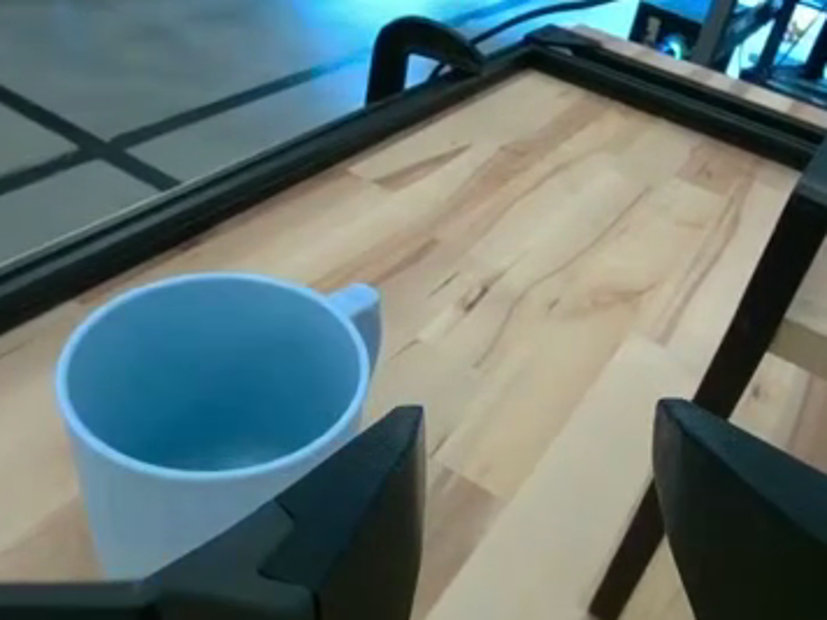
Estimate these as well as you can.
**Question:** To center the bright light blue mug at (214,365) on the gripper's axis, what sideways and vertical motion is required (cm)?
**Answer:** 10.0 cm to the left and 5.5 cm down

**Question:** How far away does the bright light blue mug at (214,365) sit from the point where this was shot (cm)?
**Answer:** 26.5 cm

